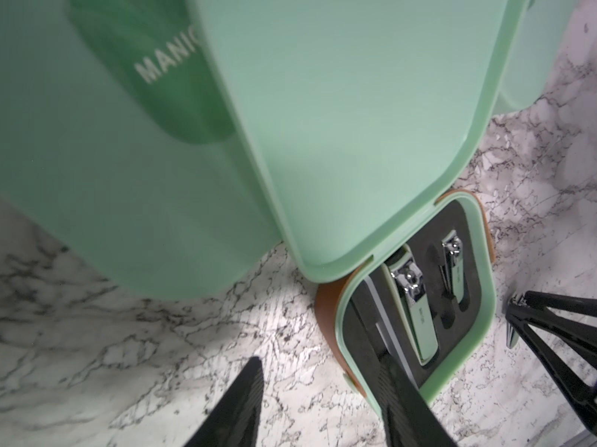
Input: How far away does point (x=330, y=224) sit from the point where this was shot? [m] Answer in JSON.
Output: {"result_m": 0.080}
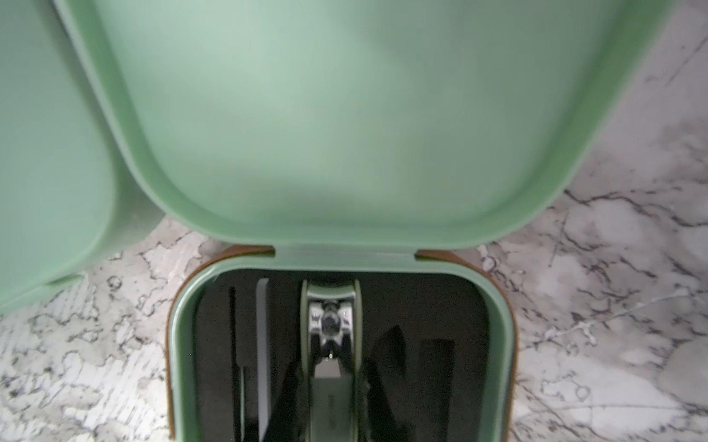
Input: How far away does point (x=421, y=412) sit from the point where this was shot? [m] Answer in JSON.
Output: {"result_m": 0.107}
